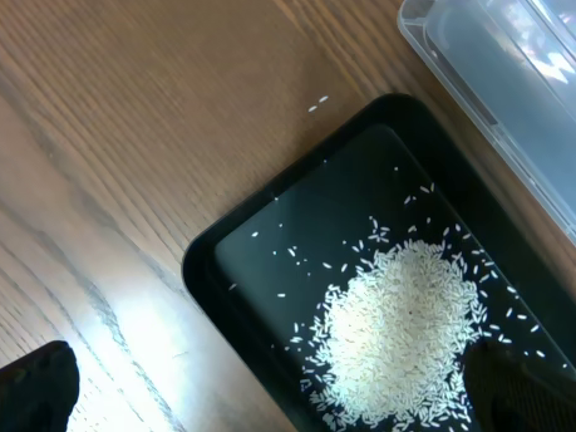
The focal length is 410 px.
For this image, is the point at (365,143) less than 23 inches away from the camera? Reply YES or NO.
YES
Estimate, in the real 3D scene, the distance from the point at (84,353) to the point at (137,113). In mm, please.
173 millimetres
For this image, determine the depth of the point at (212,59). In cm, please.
28.9 centimetres
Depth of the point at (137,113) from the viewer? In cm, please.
28.3 centimetres
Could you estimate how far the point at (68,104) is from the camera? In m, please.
0.280 metres
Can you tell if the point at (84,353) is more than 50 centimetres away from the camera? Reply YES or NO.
NO
